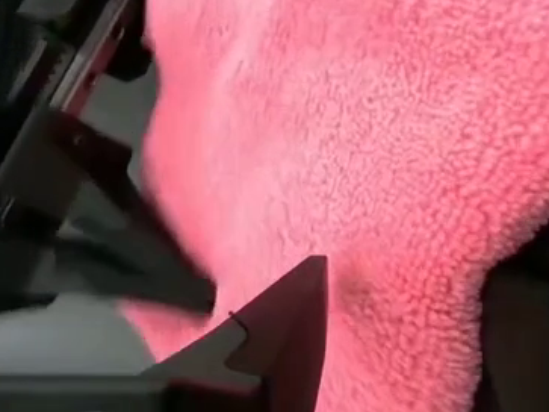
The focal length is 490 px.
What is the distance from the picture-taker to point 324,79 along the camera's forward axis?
138 mm

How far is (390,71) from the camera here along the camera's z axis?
0.120 m

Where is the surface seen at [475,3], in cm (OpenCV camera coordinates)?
(4.4, -4.4, 10.0)

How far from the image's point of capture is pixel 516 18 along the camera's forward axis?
9.3cm

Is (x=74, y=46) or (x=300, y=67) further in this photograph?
(x=74, y=46)

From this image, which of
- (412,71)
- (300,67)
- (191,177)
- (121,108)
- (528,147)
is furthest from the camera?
(121,108)

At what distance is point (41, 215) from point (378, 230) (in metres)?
0.120

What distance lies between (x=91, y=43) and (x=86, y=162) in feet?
0.145

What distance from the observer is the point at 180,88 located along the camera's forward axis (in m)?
0.197

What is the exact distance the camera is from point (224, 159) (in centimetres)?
16.8

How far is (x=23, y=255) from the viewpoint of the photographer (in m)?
0.175

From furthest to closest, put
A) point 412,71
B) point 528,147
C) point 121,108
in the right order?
point 121,108 > point 412,71 > point 528,147

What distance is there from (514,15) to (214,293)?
0.415 feet

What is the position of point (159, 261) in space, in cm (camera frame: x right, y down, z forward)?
(-3.8, 1.9, 17.6)

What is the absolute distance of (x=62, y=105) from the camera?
18.7 cm

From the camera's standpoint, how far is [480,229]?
95 millimetres

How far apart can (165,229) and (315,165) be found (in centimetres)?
8.0

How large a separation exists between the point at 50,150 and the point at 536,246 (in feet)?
0.492

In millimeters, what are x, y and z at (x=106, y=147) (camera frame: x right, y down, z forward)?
(-63, -23, 199)

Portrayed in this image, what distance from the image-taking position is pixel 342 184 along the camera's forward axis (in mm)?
127

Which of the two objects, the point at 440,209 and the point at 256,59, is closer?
the point at 440,209

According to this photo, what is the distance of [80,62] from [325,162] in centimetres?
10.9

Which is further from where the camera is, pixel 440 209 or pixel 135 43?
pixel 135 43
